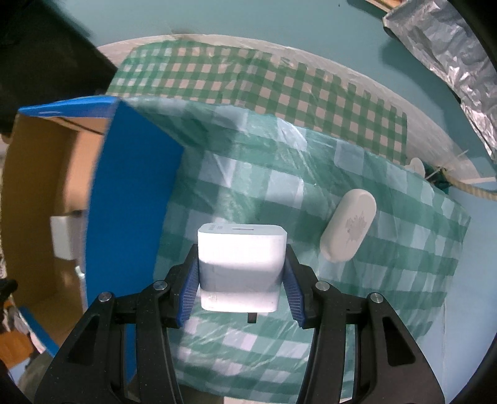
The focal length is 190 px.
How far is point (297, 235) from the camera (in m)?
0.177
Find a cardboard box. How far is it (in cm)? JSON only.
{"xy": [133, 201], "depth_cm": 12.0}
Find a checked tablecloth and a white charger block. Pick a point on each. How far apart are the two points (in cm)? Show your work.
Checked tablecloth: at (389, 264), depth ≈ 16.7 cm
White charger block: at (241, 264), depth ≈ 9.6 cm
Difference across the image ≈ 18.0 cm
Depth difference = 16.7 − 9.6 = 7.1 cm
Straight-line distance = √(difference across the image² + depth difference²) = √(18.0² + 7.1²) = 19.3 cm
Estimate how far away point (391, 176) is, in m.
0.167
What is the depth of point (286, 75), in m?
0.491
